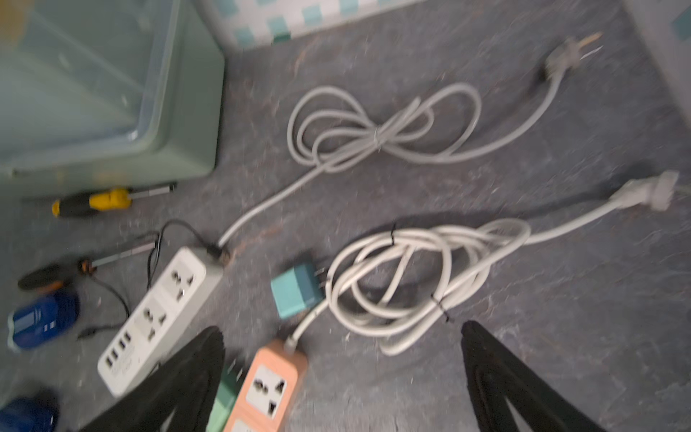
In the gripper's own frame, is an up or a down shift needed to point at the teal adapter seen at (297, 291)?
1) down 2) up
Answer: 1)
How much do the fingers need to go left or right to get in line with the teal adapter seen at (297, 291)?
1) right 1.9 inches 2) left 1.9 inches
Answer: 2)
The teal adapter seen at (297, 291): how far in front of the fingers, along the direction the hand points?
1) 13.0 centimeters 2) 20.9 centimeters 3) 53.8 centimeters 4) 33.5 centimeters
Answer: 1)
